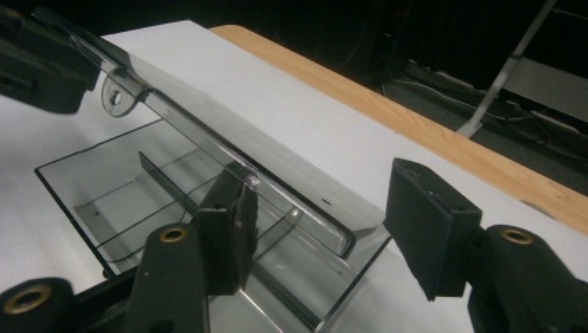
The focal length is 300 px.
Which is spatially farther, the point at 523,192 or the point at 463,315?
the point at 523,192

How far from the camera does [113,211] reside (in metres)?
0.21

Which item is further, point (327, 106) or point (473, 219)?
point (327, 106)

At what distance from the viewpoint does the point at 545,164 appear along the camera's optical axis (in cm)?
140.1

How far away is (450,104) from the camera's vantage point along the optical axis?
5.618 feet

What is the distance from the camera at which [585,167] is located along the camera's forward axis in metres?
1.42

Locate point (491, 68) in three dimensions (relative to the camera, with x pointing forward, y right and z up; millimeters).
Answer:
(1761, 1165, 575)

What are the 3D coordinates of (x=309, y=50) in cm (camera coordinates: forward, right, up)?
(155.6, 8.4, 59.7)

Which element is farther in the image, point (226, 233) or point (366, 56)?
point (366, 56)

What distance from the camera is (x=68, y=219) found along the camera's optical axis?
20.7 cm

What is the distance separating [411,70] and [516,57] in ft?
2.53

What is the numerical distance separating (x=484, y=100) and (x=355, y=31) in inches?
27.38

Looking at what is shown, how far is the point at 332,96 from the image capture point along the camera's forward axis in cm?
41.5

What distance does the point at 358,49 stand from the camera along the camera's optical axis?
1.43 meters

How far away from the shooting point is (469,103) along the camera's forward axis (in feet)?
5.73

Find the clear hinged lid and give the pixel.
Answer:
(229,149)

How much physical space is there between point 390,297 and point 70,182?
24.7cm

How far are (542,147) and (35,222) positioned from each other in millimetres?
1927
